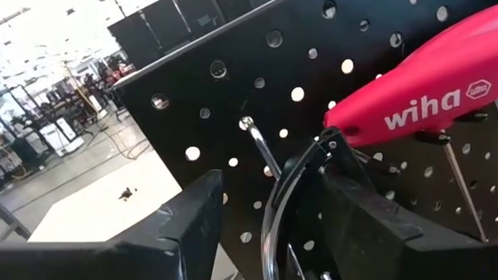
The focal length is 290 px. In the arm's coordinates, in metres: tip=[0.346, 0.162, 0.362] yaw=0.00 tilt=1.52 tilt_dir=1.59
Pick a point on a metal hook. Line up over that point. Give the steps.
Metal hook: at (263, 145)
Going straight down, the gripper lands at: (279, 197)
Offset right in the image ≈ 0.000 m
Offset up in the image ≈ 0.024 m
Image right, in the arm's axes = (cos(yaw), sin(yaw)) = (cos(0.00), sin(0.00)) = (1.000, 0.000)
Image up, in the arm's axes = (-sin(yaw), cos(yaw)) = (0.000, 1.000)
Move = offset right × image right + offset up × image up = 0.000 × (1.000, 0.000) + 0.024 × (0.000, 1.000) = (0.000, 0.024) m
New position = tip + move = (0.346, 0.162) + (0.000, 0.024) = (0.346, 0.186) m
Length of the move = √(0.000² + 0.024²) = 0.024 m
Already lined up (within 0.02 m)? 0.024 ≥ 0.02, so no
